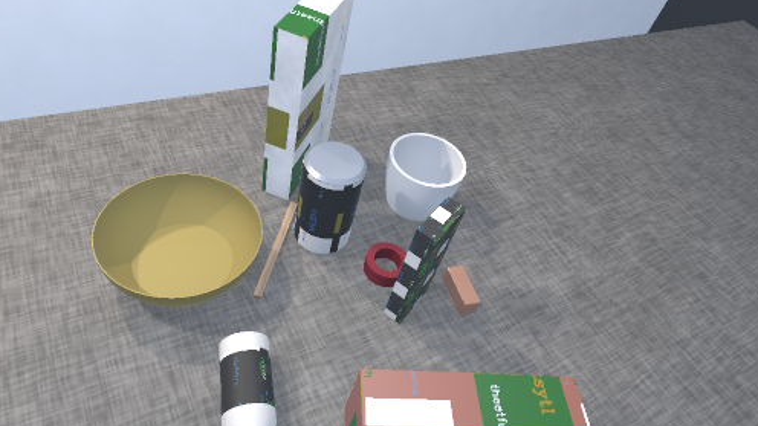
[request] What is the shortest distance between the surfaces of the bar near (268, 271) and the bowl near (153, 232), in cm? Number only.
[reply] 2.2
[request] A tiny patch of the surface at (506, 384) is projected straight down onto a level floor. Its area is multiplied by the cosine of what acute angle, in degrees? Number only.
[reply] 0
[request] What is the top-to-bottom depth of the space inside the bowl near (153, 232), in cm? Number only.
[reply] 5.1
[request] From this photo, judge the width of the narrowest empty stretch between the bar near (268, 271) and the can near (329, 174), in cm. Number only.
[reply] 0.6
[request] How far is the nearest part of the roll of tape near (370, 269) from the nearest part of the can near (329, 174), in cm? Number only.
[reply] 2.9
